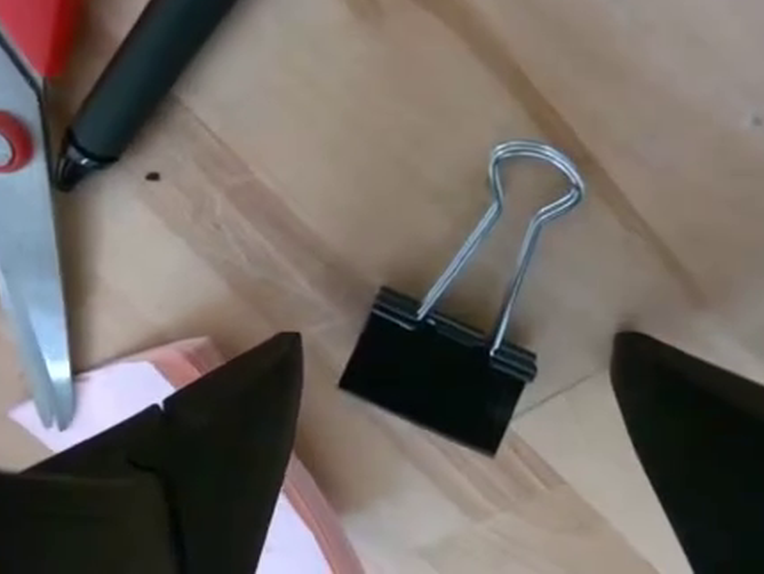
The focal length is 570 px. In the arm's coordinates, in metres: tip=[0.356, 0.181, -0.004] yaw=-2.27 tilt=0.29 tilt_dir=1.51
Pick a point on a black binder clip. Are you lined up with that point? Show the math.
Black binder clip: at (441, 366)
Spot straight below the gripper: (457, 352)
Offset right in the picture ~ -0.002 m
Offset up in the picture ~ 0.002 m
Picture right, in the arm's axes = (cos(yaw), sin(yaw)) = (cos(-2.27), sin(-2.27)) = (-0.644, -0.765)
Picture up, in the arm's axes = (-sin(yaw), cos(yaw)) = (0.765, -0.644)
Move = offset right * picture right + offset up * picture up = -0.002 * (-0.644, -0.765) + 0.002 * (0.765, -0.644) = (0.003, 0.000) m
Goal = tip + move = (0.356, 0.181) + (0.003, 0.000) = (0.359, 0.181) m
Distance to move = sqrt(0.003**2 + 0.000**2) = 0.003 m
Lined up (within 0.02 m)? 0.003 < 0.02, so yes
